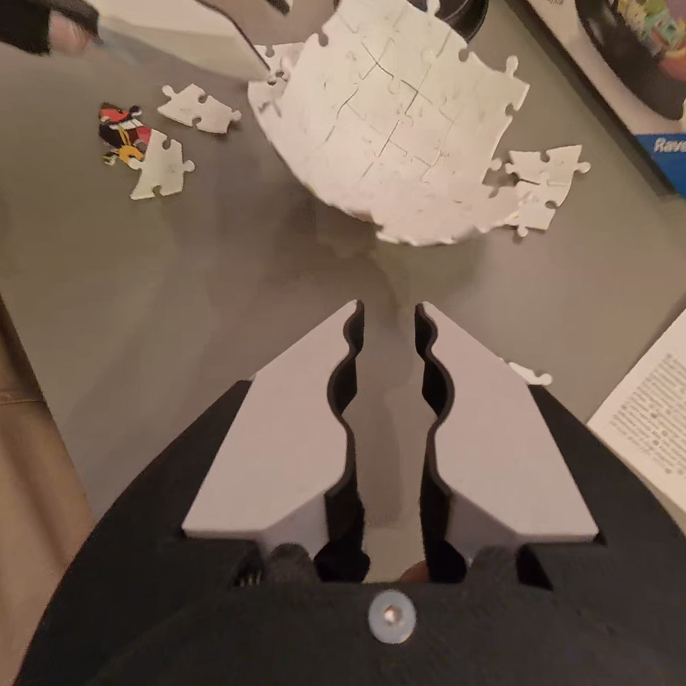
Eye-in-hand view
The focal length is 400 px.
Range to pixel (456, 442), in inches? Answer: Looks like 3.0 in.
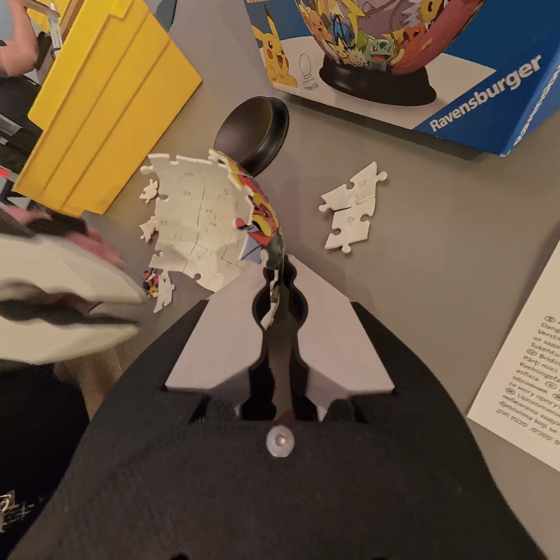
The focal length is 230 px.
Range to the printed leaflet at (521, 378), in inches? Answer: Looks like 3.9 in.
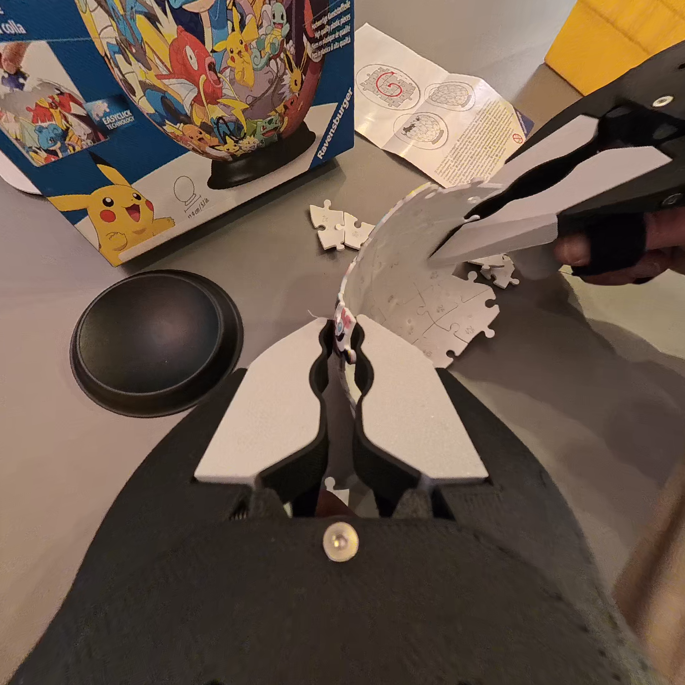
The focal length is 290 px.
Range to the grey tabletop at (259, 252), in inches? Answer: Looks like 7.9 in.
